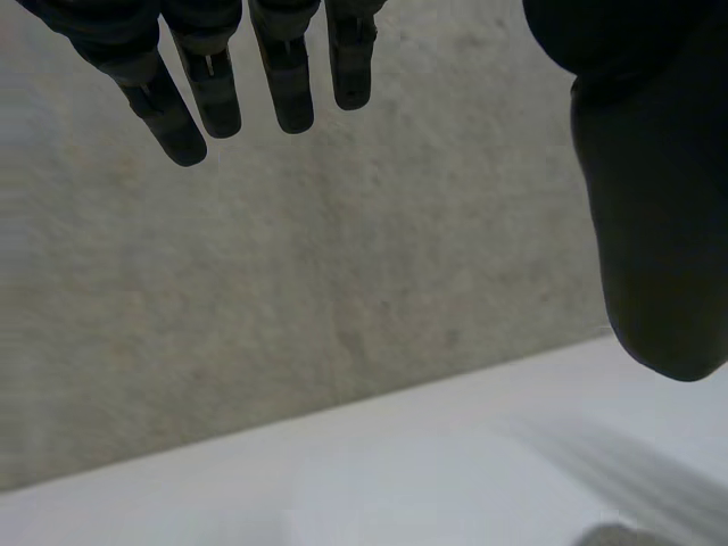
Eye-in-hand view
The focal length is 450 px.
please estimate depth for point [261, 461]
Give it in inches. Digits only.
23.2
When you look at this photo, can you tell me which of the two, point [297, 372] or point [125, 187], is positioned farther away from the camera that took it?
point [297, 372]
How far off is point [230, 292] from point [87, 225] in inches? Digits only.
8.3
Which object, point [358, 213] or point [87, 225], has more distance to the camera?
point [358, 213]
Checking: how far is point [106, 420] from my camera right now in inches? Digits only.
24.8
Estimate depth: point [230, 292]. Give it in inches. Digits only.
26.2
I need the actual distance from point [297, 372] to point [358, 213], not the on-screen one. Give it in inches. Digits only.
10.6
